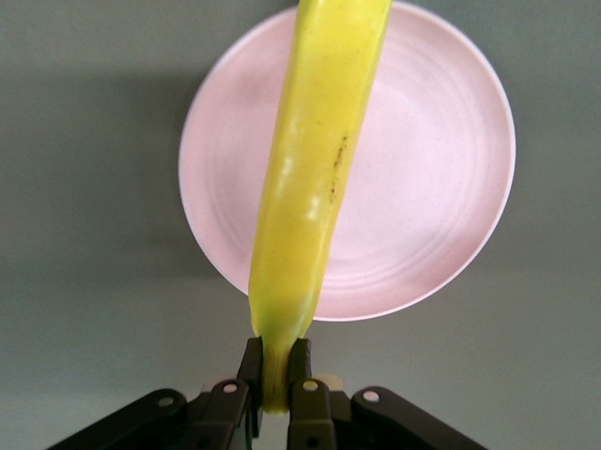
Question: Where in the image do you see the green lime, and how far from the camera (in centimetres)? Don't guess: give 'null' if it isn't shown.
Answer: null

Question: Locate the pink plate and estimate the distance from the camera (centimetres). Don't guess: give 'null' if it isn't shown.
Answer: (441, 179), 22.9 centimetres

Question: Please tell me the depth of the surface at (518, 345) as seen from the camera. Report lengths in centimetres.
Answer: 30.6 centimetres.

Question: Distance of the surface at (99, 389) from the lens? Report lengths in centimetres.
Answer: 32.1 centimetres.

